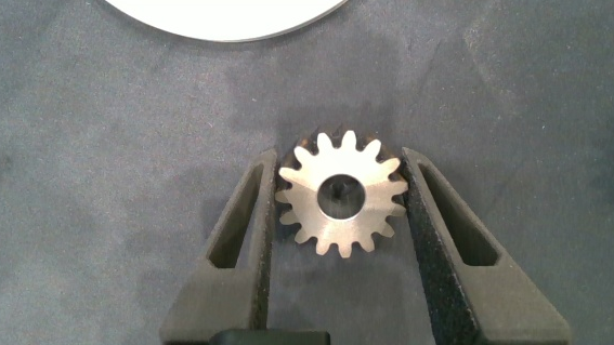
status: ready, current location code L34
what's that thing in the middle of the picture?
a small metal gear
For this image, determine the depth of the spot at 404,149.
12.3 centimeters, roughly.
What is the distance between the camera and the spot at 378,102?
Roughly 12.7 centimeters from the viewpoint.
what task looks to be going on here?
the gripper seems to be picking up or placing a small metal gear.
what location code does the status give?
L34
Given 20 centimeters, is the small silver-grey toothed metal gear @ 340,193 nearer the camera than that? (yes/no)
Yes
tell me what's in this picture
a silver toothed gear sits between two gripper fingers over a dark grey surface, with the edge of a round white object at the top.
